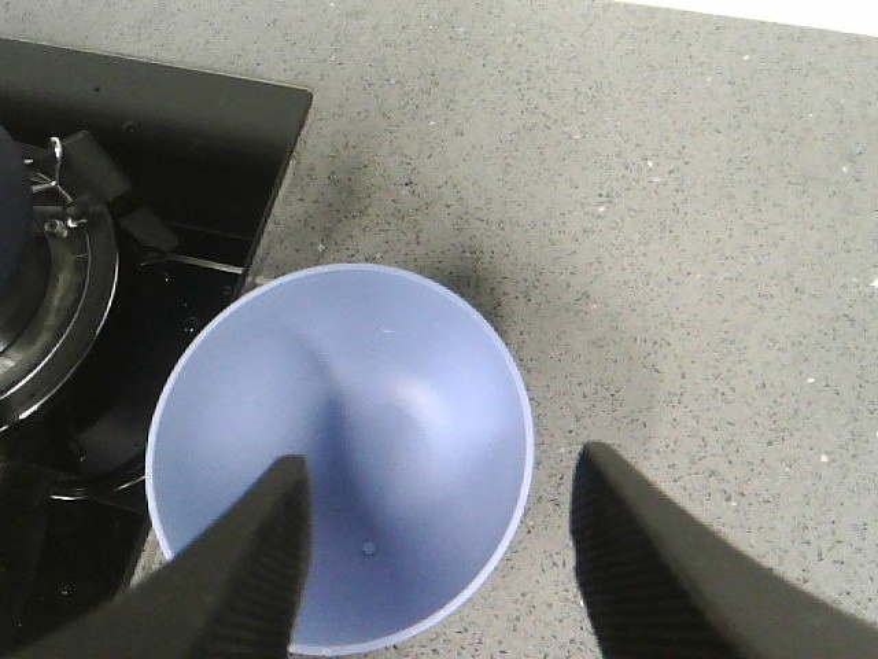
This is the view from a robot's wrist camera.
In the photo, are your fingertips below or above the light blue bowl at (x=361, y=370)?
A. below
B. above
A

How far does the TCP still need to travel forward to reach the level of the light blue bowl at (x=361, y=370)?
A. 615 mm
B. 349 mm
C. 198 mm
C

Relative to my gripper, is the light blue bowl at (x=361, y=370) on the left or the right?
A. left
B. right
A

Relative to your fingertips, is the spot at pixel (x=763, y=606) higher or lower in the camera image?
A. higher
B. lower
B

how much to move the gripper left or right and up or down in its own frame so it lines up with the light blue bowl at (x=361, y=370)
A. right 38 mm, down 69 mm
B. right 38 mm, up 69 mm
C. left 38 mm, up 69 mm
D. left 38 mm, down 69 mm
D

